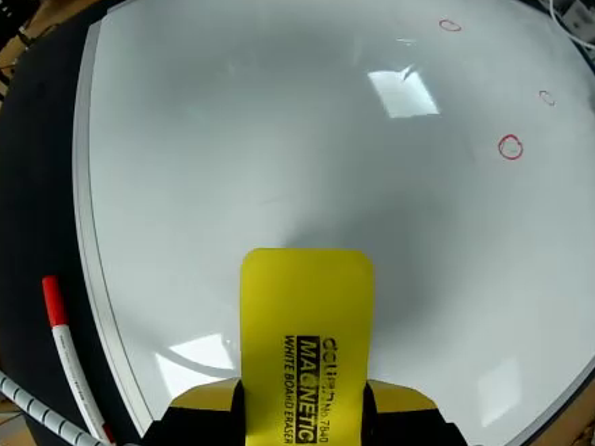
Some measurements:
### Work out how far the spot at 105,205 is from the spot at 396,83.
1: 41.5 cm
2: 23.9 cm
2: 23.9 cm

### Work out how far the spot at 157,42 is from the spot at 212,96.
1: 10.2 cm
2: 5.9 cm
1: 10.2 cm

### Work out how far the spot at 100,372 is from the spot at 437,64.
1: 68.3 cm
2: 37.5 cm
2: 37.5 cm

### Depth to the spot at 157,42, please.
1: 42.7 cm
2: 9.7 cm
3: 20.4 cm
3: 20.4 cm

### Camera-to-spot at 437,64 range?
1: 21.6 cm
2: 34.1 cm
1: 21.6 cm

